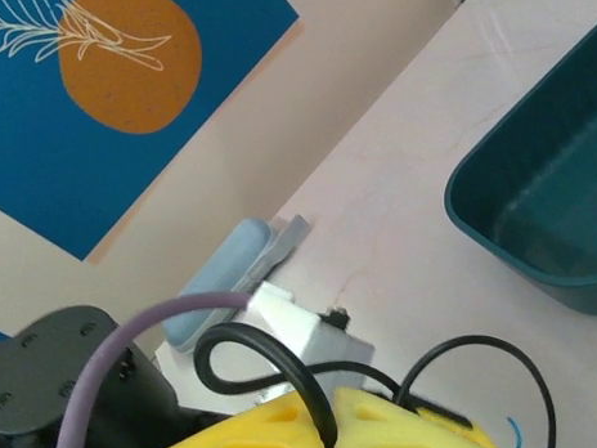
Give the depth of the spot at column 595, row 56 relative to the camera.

15.1 in.

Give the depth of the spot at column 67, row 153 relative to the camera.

22.9 in.

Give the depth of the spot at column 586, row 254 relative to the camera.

13.6 in.

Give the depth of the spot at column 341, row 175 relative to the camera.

24.0 in.

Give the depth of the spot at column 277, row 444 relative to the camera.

2.8 in.

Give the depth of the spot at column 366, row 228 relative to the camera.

20.5 in.

